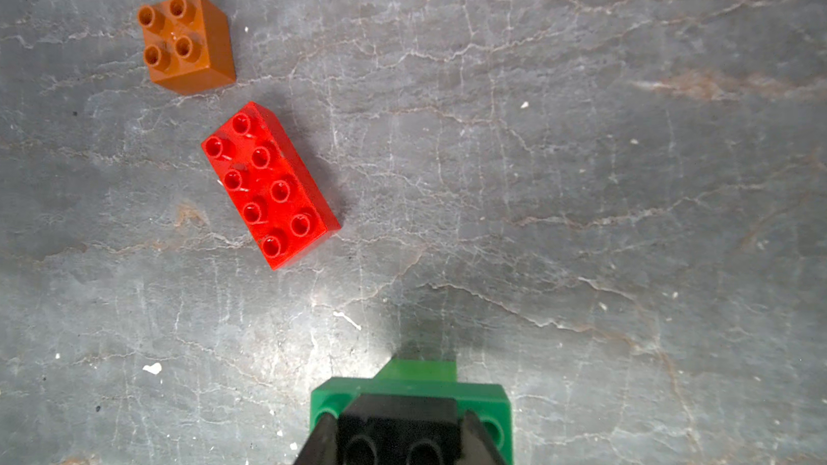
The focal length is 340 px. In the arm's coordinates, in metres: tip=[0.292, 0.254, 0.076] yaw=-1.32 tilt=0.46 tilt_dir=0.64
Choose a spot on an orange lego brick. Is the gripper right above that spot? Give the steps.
Orange lego brick: pixel (188, 60)
Going straight down, the gripper lands at: (399, 428)
Gap right in the image ≈ -0.104 m
Gap up in the image ≈ 0.119 m
Image right, in the arm's axes = (cos(yaw), sin(yaw)) = (cos(-1.32), sin(-1.32)) = (0.248, -0.969)
Image up, in the arm's axes = (-sin(yaw), cos(yaw)) = (0.969, 0.248)
Move = gap right * image right + gap up * image up = -0.104 * (0.248, -0.969) + 0.119 * (0.969, 0.248) = (0.090, 0.130) m
Goal = tip + move = (0.292, 0.254) + (0.090, 0.130) = (0.382, 0.384) m
Length of the move = sqrt(0.090^2 + 0.130^2) = 0.158 m
Lined up (within 0.02 m)? 0.158 >= 0.02, so no
